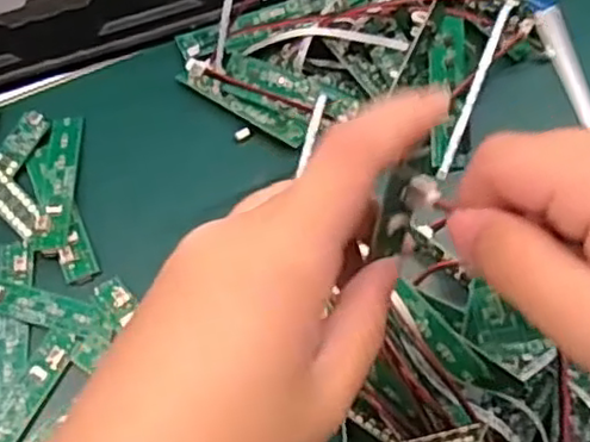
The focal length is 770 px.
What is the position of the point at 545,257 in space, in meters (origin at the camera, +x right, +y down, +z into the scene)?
(0.060, 0.009, 0.190)

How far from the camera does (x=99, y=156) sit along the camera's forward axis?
1.369ft

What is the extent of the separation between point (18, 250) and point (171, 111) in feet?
0.37

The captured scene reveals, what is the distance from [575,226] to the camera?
0.19m

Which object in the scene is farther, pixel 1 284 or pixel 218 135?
pixel 218 135

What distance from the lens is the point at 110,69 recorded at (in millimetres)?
442

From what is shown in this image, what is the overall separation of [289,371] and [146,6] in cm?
31.3

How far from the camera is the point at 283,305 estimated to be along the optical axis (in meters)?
0.18

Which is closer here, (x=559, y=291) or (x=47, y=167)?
(x=559, y=291)

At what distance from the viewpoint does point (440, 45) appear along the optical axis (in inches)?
16.54

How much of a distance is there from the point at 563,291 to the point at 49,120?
12.61 inches

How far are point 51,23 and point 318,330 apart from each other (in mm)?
307

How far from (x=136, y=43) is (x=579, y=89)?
10.53 inches

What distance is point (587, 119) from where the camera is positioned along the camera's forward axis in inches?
10.44

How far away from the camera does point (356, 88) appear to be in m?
0.43

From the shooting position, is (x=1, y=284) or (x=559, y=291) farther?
(x=1, y=284)

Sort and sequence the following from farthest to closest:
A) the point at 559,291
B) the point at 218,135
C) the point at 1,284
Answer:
the point at 218,135 > the point at 1,284 > the point at 559,291

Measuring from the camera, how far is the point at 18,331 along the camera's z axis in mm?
376

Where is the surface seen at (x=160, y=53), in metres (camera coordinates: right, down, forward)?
(-0.079, -0.098, 0.445)

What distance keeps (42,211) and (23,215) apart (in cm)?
1.2

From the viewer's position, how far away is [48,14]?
417 millimetres

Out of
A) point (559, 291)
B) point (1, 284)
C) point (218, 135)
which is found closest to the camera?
point (559, 291)

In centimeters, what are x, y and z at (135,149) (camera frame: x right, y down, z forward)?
(-8.8, -3.9, 42.0)
